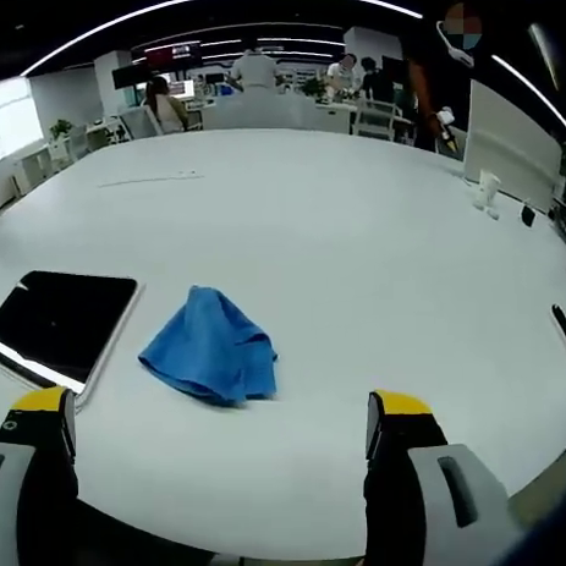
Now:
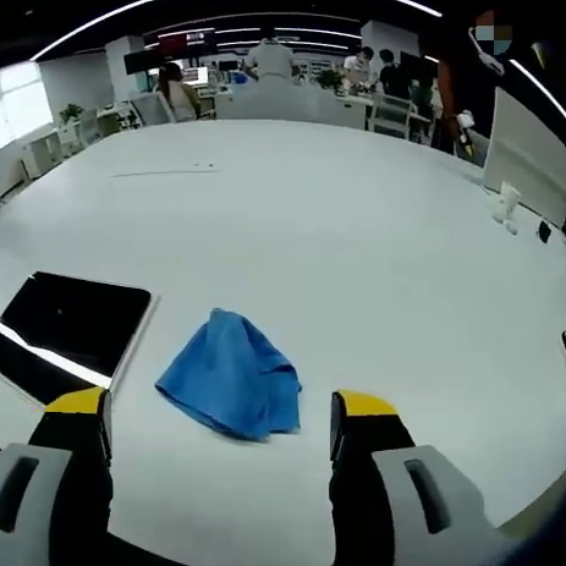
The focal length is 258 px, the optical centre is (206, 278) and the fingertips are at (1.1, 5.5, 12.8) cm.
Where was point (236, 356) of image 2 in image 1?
[212, 328]
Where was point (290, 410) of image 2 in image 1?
[265, 375]
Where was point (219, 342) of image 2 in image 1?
[195, 316]
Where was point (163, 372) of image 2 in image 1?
[146, 345]
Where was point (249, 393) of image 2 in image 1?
[225, 361]
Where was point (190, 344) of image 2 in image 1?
[171, 320]
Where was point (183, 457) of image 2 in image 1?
[164, 425]
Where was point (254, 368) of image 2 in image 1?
[230, 339]
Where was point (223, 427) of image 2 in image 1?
[200, 390]
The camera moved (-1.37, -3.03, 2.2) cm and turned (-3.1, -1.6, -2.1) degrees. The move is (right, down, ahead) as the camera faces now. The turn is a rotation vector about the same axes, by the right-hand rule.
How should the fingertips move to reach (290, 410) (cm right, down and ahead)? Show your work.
Same point in image 1: (265, 375)
Lens distortion: too large to triangulate
Estimated depth ~ 16.5 cm
Right of the camera ~ 6.1 cm
Down from the camera ~ 9.7 cm
Offset = (right, down, depth) - fingertips = (6.1, 9.7, 16.5) - (1.1, 5.5, 12.8) = (5.0, 4.2, 3.7) cm
Between the fingers? no
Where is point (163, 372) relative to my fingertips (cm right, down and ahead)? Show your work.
Same point in image 1: (146, 345)
Lens distortion: small
Without the rotation = (146, 345) rotated by (3.1, 1.6, 2.1) degrees = (152, 328)
Shift in y = 328 - 372 = -44 px
Pixels from centre = 328 - 278 = 50 px
Depth = (focal length * move down - pixels from centre * move ahead) / shift = (258 * (-3.03) - 50 * 2.2) / (-44) = (-781.74 - 110) / (-44) = -891.74 / (-44) = 20.3 cm
Right of the camera ~ -3.6 cm
Down from the camera ~ 7.8 cm
Offset = (right, down, depth) - fingertips = (-3.6, 7.8, 20.3) - (1.1, 5.5, 12.8) = (-4.7, 2.3, 7.5) cm
Between the fingers? no
